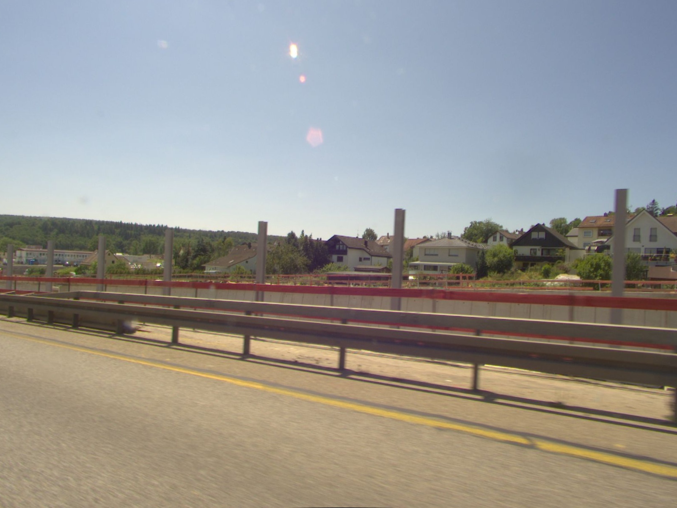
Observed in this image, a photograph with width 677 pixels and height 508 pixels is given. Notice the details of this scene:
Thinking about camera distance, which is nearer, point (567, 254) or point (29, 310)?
point (29, 310)

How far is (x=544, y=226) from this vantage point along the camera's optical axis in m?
76.9

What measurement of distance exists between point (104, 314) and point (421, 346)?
26525 mm

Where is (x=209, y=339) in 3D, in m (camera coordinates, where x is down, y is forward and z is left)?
(1.73, 8.75, 2.72)

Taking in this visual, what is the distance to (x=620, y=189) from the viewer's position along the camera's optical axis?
862 centimetres

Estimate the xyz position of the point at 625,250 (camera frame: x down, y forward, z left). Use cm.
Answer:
(-6, 843, -584)

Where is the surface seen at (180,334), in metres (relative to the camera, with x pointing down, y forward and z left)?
(1.73, 9.22, 3.50)

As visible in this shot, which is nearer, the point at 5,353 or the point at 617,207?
the point at 5,353

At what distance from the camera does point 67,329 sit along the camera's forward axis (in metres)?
9.91

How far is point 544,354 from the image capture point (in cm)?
2770

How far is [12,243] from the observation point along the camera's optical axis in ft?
80.9

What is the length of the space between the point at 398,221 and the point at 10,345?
888cm

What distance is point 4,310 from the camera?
1317 cm

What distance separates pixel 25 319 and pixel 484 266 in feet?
230

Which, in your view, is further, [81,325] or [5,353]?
[81,325]

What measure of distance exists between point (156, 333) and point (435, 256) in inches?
2883

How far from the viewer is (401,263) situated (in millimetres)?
11211

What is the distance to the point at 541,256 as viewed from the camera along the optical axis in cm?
7470

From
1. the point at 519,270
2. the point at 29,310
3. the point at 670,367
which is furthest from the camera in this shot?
the point at 519,270

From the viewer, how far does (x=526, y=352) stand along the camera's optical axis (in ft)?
92.9

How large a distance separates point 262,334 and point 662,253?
77.7 metres

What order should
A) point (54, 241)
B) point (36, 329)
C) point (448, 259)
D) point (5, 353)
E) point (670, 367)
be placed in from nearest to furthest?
point (5, 353)
point (36, 329)
point (54, 241)
point (670, 367)
point (448, 259)

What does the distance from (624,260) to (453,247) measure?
230 feet
